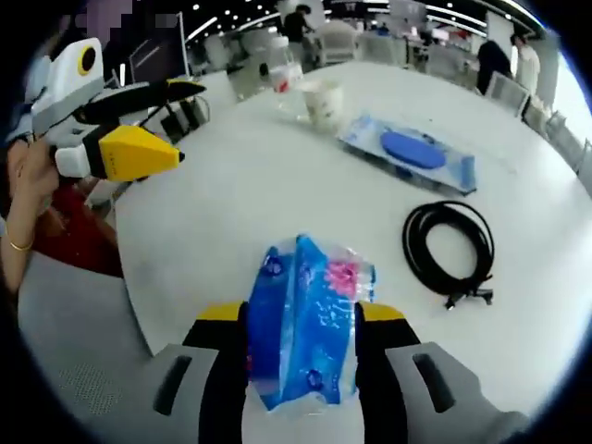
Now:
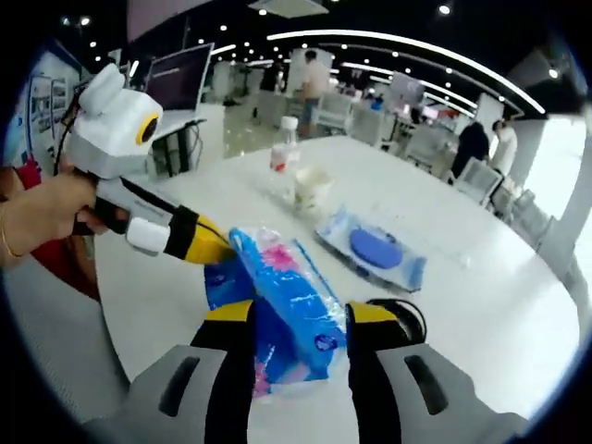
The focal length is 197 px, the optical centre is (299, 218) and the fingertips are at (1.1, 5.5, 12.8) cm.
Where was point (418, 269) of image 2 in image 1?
[468, 169]
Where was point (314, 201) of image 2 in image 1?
[330, 108]
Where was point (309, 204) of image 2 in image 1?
[325, 113]
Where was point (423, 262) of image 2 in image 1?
[471, 161]
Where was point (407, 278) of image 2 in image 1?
[458, 179]
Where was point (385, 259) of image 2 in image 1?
[427, 159]
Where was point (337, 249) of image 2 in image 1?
[367, 152]
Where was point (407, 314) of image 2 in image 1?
[465, 221]
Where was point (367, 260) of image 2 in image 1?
[407, 160]
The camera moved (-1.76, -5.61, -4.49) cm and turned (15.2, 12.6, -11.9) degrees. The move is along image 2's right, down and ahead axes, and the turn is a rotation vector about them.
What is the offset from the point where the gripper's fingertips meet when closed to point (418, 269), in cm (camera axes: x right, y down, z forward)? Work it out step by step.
In image 1: (468, 169)
Lens distortion: too large to triangulate
Depth ≈ 28.5 cm
Right of the camera ≈ 20.4 cm
Down from the camera ≈ 8.8 cm
Offset = (right, down, depth) - fingertips = (20.4, 8.8, 28.5) - (1.1, 5.5, 12.8) = (19.3, 3.3, 15.7) cm
Would closing now pinch that exact spot? no
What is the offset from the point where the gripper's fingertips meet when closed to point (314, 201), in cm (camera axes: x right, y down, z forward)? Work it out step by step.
In image 1: (330, 108)
Lens distortion: too large to triangulate
Depth ≈ 35.7 cm
Right of the camera = (x - centre x) · depth / focal length = (314 - 299) · 35.7 / 197 = 2.7 cm
Down from the camera = (y - centre y) · depth / focal length = (201 - 218) · 35.7 / 197 = -3.1 cm
Offset = (right, down, depth) - fingertips = (2.7, -3.1, 35.7) - (1.1, 5.5, 12.8) = (1.6, -8.6, 22.9) cm
Would closing now pinch that exact spot? no
